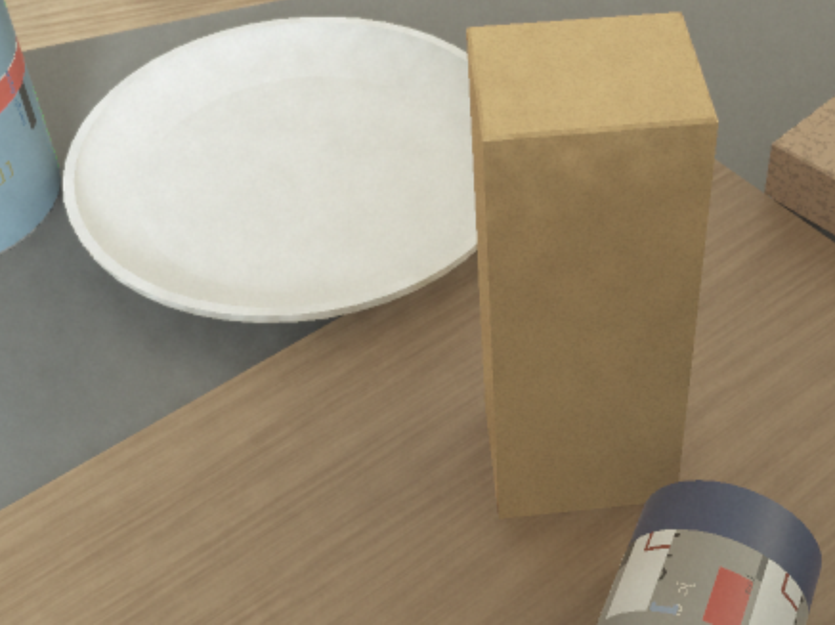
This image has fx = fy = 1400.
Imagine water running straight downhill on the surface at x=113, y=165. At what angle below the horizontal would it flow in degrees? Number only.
21
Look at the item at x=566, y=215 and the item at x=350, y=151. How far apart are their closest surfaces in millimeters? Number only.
42
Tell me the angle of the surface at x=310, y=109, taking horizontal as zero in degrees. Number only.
0
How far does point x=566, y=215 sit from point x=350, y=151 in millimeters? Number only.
196
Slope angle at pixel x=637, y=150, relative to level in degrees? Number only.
90
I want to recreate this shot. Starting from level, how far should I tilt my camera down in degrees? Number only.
46
